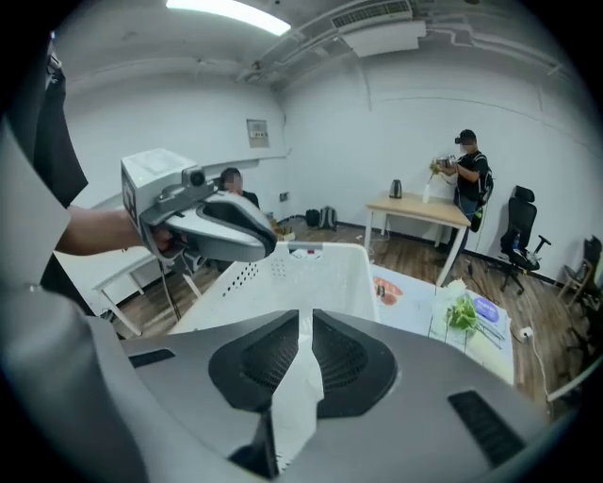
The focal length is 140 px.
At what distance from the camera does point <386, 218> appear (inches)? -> About 84.3 inches
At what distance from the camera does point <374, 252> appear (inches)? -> About 73.5 inches
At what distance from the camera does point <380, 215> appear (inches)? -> About 86.6 inches
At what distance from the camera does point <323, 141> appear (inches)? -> About 88.9 inches
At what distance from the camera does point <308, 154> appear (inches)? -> About 100.5 inches
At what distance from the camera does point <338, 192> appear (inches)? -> About 99.5 inches
